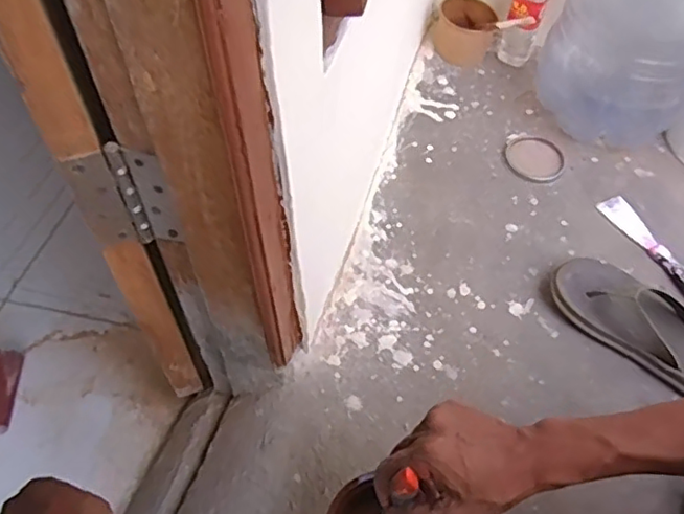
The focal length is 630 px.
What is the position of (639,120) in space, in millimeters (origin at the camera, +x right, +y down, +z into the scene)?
(450, -203, 911)

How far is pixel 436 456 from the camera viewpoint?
419mm

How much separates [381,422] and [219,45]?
44.5 cm

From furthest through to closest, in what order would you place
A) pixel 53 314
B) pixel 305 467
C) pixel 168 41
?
pixel 53 314, pixel 305 467, pixel 168 41

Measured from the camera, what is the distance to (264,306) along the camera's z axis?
604 millimetres

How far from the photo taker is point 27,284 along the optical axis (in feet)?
3.187

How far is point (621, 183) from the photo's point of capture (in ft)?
3.079

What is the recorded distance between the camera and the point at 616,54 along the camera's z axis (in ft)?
2.831

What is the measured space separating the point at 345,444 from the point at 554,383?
0.889ft

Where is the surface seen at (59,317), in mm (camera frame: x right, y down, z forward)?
(-397, 90, 939)

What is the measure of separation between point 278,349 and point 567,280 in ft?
1.268

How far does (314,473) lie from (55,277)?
0.541m

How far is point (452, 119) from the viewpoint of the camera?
1.007m

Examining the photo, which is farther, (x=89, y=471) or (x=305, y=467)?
(x=89, y=471)

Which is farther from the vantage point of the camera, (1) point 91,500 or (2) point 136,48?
(1) point 91,500

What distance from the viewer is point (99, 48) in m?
0.432

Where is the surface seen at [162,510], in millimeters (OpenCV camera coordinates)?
(-198, 287, 714)

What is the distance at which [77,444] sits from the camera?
2.699ft

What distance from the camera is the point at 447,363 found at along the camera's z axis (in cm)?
74.6

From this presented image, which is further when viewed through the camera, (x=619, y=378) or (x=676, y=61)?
(x=676, y=61)

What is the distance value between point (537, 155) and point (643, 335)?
34.9 cm

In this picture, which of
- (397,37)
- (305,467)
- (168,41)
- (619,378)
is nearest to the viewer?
(168,41)

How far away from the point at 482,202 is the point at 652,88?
0.958ft
